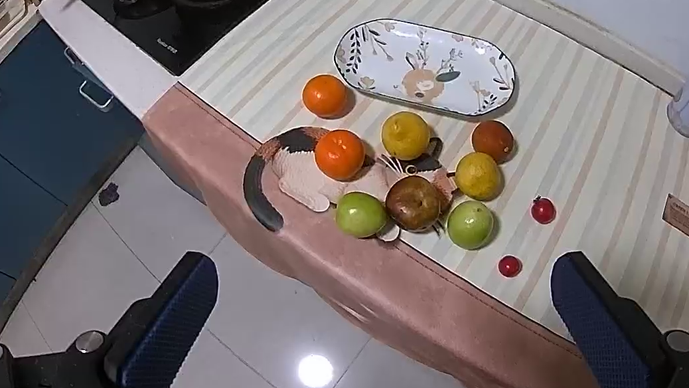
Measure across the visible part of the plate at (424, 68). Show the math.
Actual size: about 28.0 cm
Opposite edges: (336, 47), (517, 89)
Size in the image = sqrt((517 - 336)^2 + (89 - 47)^2) = 186 px
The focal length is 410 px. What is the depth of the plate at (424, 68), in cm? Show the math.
Distance from the camera = focal length * actual size / size in the image = 410 * 28.0 / 186 = 61.7 cm
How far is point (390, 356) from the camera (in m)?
1.068
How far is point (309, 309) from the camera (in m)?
1.139
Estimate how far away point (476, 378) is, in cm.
44.4
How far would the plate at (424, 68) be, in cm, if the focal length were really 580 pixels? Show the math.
Distance from the camera = focal length * actual size / size in the image = 580 * 28.0 / 186 = 87.3 cm
